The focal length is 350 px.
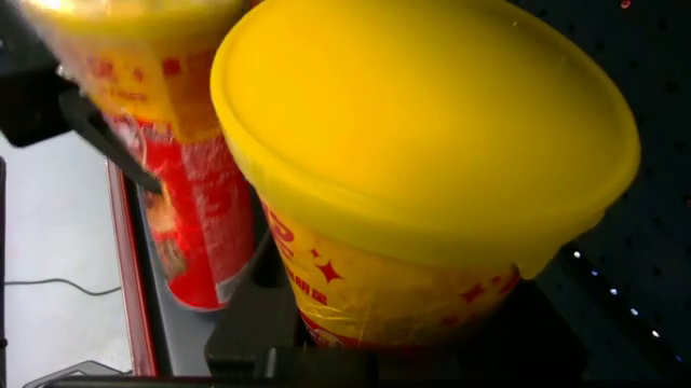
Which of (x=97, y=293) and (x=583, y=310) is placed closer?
(x=583, y=310)

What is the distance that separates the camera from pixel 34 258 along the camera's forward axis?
3.731 feet

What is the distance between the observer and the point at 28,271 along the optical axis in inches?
43.94

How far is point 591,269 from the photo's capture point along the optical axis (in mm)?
258

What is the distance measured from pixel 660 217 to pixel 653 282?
4.5 centimetres

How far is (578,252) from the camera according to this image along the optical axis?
0.27 m

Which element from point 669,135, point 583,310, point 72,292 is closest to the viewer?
point 669,135

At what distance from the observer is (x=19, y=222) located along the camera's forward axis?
1.20 m

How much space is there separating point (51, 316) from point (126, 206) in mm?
1060

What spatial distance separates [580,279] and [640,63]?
0.499 feet

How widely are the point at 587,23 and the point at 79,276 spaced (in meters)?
1.38

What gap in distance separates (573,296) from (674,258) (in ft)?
0.23

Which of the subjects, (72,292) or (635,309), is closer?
(635,309)

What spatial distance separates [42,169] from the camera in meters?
1.31

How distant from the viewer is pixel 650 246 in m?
0.22

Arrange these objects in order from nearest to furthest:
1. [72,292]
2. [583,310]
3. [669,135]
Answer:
[669,135]
[583,310]
[72,292]

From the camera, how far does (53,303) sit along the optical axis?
107.1 centimetres

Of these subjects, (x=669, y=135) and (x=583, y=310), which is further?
(x=583, y=310)

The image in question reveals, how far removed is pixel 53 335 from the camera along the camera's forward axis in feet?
3.37

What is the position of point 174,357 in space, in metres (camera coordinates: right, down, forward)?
(-0.113, 0.108, 0.236)

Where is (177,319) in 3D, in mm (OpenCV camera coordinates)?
(-118, 88, 250)

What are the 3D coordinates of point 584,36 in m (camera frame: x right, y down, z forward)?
(0.149, -0.099, 0.220)

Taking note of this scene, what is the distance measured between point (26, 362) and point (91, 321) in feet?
0.56
